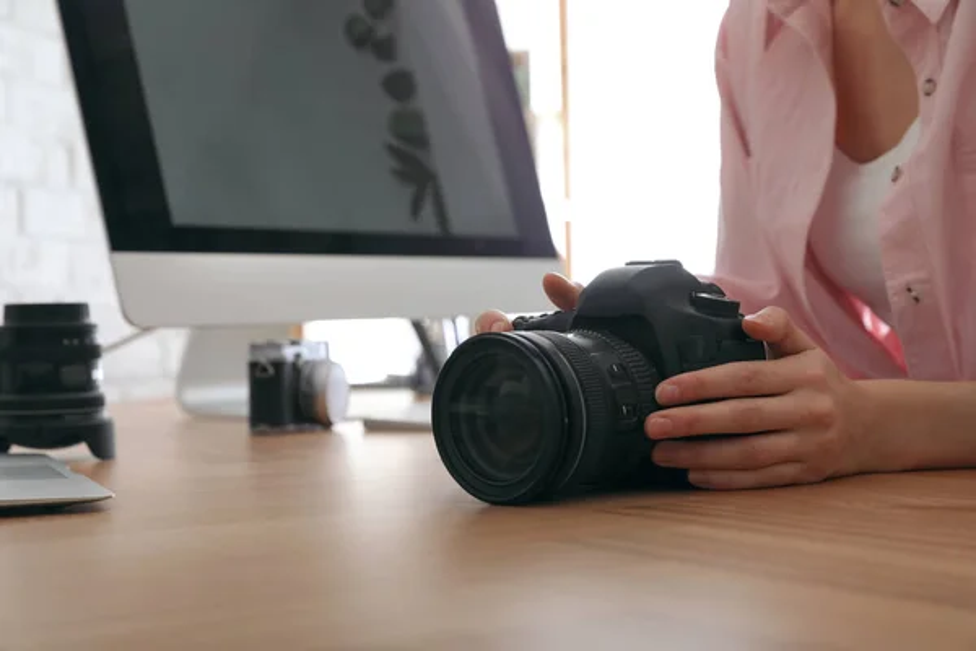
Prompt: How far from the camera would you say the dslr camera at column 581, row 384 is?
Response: 32.3 in

